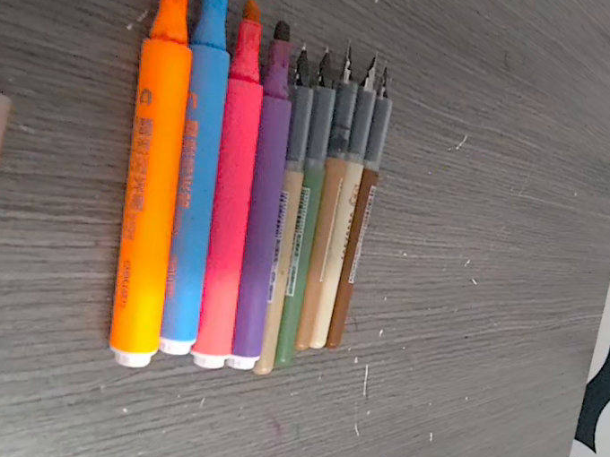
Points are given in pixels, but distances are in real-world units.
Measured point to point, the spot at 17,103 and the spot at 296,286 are 0.122 m apart.
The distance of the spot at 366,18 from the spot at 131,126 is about 0.123 m.
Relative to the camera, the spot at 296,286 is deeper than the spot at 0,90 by 0.079 m.
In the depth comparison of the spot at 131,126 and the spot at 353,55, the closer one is the spot at 131,126.
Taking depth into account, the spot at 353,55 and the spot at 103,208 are 0.130 m apart.
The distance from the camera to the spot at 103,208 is 0.201 m.
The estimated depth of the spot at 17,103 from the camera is 0.178 m.
